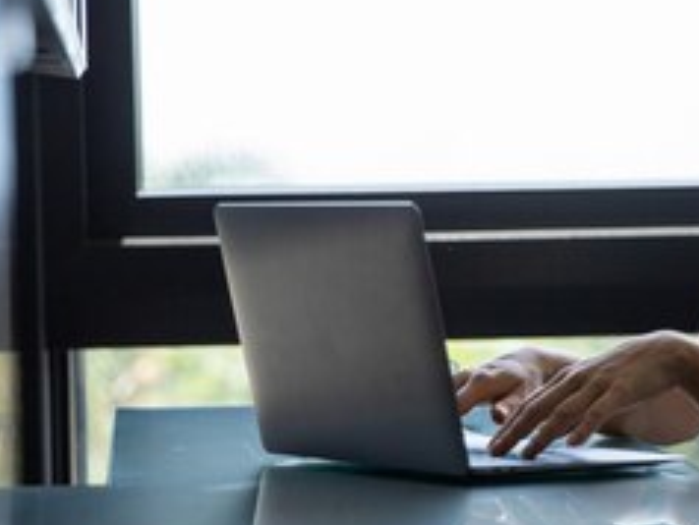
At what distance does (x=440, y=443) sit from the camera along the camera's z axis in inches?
61.5

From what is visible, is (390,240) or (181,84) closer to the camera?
(390,240)

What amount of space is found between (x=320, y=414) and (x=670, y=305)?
0.99 meters

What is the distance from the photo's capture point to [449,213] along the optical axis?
2.64m

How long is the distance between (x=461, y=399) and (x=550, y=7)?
35.7 inches

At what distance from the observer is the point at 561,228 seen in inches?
104

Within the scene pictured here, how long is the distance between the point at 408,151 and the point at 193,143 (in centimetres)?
26

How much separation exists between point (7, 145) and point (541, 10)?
1.43 meters

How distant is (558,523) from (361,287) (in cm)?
34

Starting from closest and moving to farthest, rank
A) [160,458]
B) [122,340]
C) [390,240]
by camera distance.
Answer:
[390,240]
[160,458]
[122,340]

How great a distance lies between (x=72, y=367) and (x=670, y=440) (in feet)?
2.69

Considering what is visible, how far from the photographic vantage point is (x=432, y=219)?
2643 millimetres

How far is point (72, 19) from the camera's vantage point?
136cm

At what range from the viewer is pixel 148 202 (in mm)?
2640

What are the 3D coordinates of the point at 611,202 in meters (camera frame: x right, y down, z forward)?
(0.32, -0.07, 2.65)

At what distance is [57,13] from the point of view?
44.3 inches

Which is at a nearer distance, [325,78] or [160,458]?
[160,458]

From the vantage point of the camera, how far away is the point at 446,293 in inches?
102

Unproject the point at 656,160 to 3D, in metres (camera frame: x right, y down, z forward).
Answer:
(0.38, -0.13, 2.69)

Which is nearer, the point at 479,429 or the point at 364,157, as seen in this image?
the point at 479,429

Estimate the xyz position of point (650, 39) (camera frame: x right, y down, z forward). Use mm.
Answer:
(374, -278, 2694)

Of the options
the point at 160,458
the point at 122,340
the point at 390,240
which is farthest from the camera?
the point at 122,340

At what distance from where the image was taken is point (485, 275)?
2.60 meters
